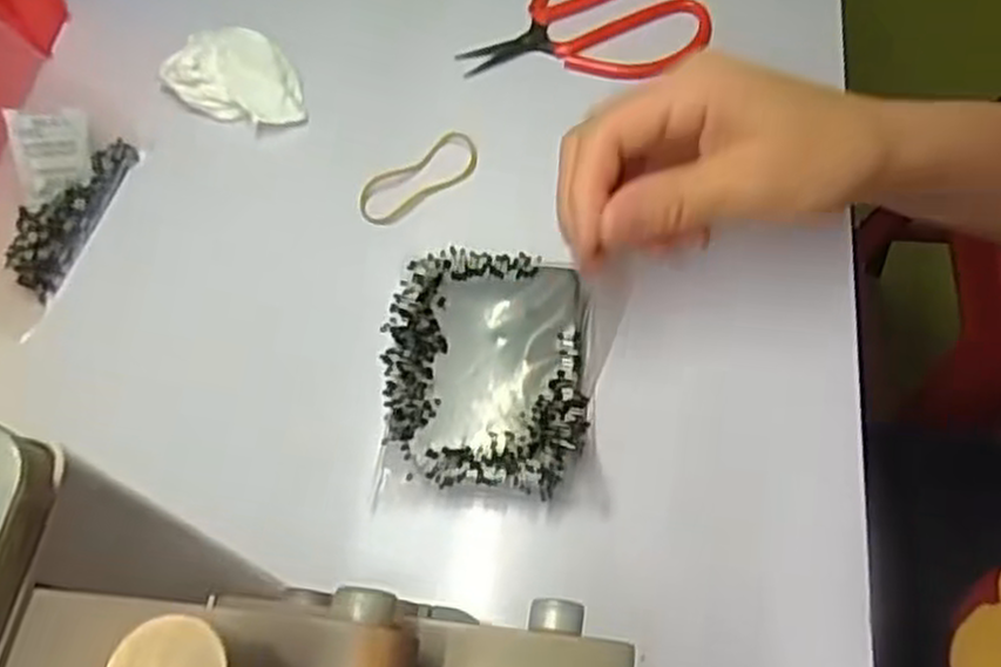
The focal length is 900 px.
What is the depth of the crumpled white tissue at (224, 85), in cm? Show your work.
Opposite edges: (160, 68), (304, 98)
Physical size: about 6.4 cm
Apparent size = sqrt((304 - 160)^2 + (98 - 68)^2) = 147 px
Distance from the camera = focal length * physical size / apparent size = 900 * 6.4 / 147 = 39.2 cm
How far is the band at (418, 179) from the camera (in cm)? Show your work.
Opposite edges: (361, 214), (475, 146)
Physical size: about 5.6 cm
Apparent size = sqrt((475 - 361)^2 + (214 - 146)^2) = 133 px
Distance from the camera = focal length * physical size / apparent size = 900 * 5.6 / 133 = 37.9 cm
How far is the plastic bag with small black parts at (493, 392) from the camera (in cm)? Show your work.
Opposite edges: (486, 254), (486, 497)
Physical size: about 9.0 cm
Apparent size = 497 - 254 = 243 px
Distance from the camera = focal length * physical size / apparent size = 900 * 9.0 / 243 = 33.3 cm
